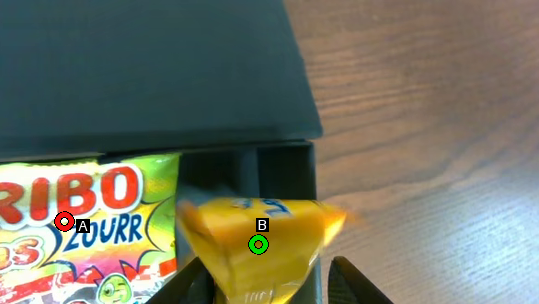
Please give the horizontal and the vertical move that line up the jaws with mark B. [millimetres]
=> 2 left and 18 up
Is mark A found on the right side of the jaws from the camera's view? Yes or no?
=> no
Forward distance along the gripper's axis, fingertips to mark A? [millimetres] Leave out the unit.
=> 48
